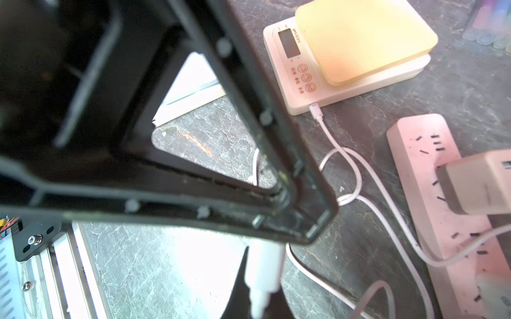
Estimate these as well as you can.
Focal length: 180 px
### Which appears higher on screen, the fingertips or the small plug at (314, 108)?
the small plug at (314, 108)

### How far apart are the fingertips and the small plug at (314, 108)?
17.5 cm

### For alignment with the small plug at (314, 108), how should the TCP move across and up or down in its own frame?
right: 7.3 cm / up: 4.0 cm

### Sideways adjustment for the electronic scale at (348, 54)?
right: 11.1 cm

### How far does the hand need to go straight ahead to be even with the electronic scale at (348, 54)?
17.8 cm

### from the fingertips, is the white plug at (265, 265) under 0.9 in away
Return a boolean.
false

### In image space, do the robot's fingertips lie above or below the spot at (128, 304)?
above

